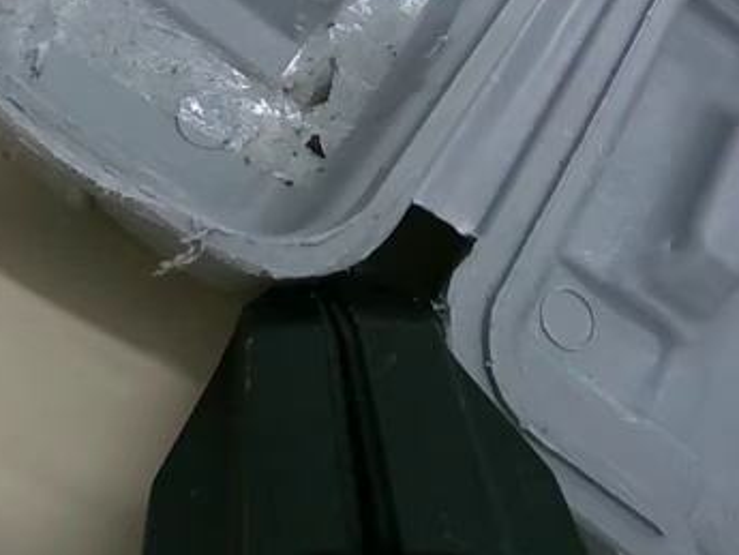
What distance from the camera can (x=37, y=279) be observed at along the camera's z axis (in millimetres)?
90

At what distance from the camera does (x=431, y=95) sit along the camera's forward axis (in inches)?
3.76

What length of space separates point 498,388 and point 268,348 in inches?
0.91

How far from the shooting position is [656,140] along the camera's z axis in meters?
0.118

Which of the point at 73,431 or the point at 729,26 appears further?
the point at 729,26

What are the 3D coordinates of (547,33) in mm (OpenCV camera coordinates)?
(20, -29, 100)

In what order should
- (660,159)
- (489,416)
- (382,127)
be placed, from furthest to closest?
(660,159)
(382,127)
(489,416)

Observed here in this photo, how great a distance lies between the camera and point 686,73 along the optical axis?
0.124m

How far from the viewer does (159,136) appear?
0.097 meters

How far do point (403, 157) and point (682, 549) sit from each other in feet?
0.159

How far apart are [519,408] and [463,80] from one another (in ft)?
0.118

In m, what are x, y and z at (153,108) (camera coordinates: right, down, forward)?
(-0.026, -0.020, 0.097)

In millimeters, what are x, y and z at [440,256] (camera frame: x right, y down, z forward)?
(7, -2, 88)

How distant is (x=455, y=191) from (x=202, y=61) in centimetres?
3.6

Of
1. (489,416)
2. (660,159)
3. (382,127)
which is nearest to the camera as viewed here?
(489,416)

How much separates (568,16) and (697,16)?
0.038 metres

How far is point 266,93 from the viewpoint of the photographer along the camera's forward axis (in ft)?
0.337

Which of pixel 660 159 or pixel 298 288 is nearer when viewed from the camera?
pixel 298 288

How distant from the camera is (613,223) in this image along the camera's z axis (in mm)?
112

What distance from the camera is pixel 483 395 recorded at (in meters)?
0.078

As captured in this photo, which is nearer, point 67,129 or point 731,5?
point 67,129

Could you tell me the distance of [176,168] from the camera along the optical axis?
3.80 inches

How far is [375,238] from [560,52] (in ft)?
0.110
